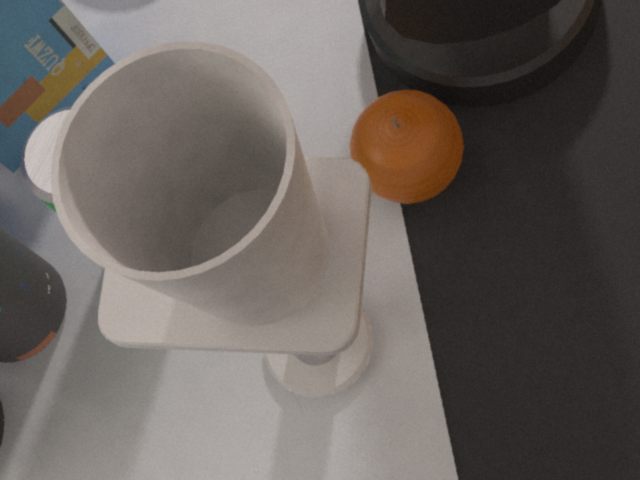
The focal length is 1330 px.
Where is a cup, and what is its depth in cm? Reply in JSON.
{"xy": [193, 183], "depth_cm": 56.3}
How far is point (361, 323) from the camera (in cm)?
72.5
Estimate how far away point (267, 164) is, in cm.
55.7
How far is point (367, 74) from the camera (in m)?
0.78
